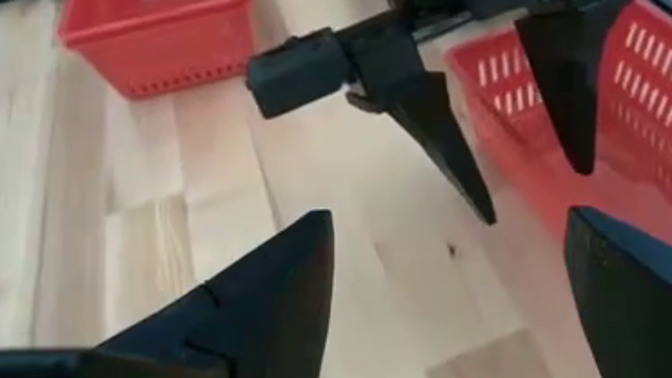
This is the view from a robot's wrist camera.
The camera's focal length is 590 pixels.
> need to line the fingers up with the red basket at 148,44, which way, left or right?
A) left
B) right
A) left
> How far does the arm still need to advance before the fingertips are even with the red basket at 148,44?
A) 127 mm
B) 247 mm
B) 247 mm
